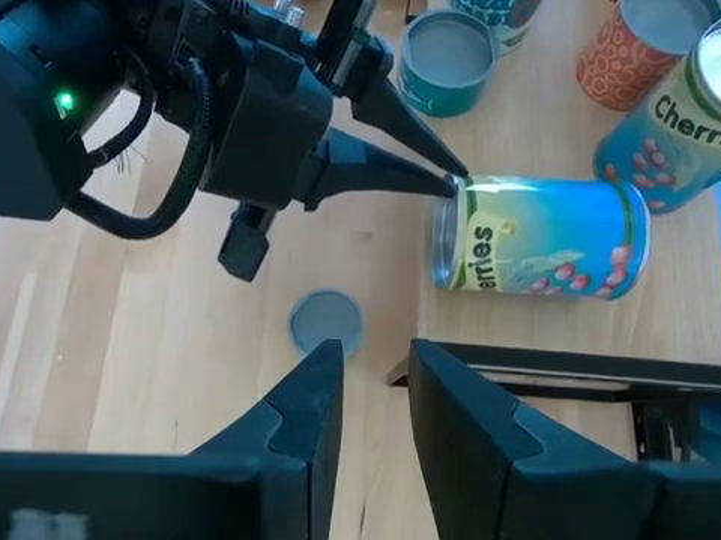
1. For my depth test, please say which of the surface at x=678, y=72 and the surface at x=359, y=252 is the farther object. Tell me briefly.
the surface at x=359, y=252
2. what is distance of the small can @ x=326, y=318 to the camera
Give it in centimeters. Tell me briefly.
42.2 centimetres, roughly.
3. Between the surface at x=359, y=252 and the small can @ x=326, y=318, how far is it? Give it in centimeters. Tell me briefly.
roughly 8.4 centimetres
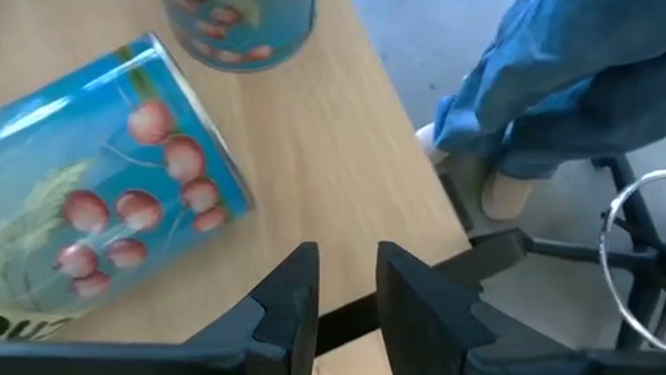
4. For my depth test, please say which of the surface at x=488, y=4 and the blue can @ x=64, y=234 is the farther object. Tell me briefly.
the surface at x=488, y=4
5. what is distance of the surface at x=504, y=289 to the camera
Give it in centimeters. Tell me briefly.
111.0 centimetres, roughly.
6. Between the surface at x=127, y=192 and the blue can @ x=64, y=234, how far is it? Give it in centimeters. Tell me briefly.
roughly 2.0 centimetres
